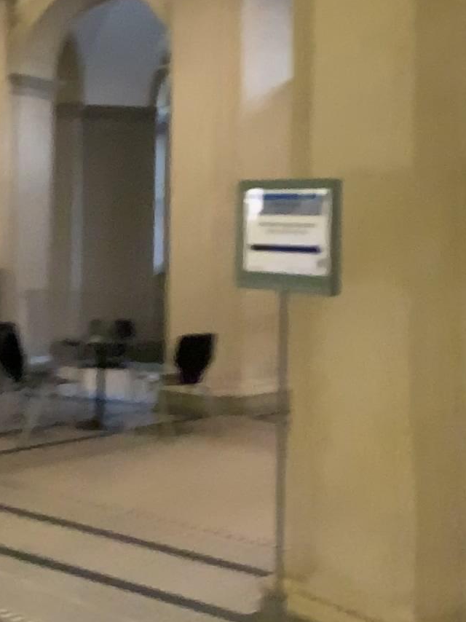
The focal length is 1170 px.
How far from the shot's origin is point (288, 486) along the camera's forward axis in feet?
16.0

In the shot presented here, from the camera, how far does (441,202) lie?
423 cm

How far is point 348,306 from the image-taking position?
4547 millimetres

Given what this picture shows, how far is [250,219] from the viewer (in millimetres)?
4244

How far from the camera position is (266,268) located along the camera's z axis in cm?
420

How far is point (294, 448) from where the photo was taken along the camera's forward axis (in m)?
4.87
